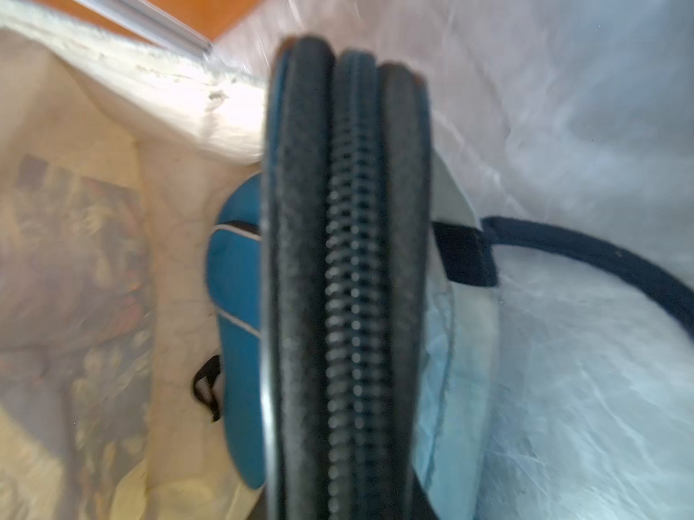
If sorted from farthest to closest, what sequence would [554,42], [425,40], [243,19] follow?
[243,19]
[425,40]
[554,42]

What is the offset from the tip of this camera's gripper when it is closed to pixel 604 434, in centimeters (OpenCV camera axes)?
(13.4, 3.5, 5.8)

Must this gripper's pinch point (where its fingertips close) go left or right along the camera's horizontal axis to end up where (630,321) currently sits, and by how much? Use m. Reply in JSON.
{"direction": "right", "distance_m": 0.145}

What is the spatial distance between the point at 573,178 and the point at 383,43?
0.21 meters

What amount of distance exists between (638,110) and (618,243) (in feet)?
0.22

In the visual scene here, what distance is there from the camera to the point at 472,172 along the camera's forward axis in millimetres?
213

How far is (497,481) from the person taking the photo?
0.18 m

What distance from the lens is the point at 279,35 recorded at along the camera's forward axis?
41.2 centimetres

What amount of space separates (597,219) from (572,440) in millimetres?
114

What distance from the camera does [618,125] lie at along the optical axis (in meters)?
0.16

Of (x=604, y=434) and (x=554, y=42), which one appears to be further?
(x=554, y=42)

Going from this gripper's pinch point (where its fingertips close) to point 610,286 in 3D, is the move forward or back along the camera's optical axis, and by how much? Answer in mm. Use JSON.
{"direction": "forward", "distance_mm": 61}

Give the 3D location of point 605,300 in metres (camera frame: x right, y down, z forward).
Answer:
(0.138, 0.020, 0.159)

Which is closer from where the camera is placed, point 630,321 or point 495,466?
point 630,321

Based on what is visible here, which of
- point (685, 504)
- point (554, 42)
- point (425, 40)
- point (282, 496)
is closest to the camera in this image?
point (282, 496)

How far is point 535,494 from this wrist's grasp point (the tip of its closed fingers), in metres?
0.15

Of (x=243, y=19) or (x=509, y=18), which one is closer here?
(x=509, y=18)

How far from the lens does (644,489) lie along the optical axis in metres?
0.14

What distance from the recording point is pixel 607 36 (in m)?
0.17

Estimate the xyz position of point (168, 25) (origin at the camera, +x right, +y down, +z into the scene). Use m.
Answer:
(-0.362, -0.445, 0.577)

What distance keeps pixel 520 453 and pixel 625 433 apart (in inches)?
2.09

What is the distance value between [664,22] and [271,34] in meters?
0.44

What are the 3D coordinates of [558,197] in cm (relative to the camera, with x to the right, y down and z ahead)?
(12.7, -3.5, 17.6)

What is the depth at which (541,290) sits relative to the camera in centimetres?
17.8

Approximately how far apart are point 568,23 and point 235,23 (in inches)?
23.50

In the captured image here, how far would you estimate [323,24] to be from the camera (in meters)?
0.34

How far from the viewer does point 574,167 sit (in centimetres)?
17.2
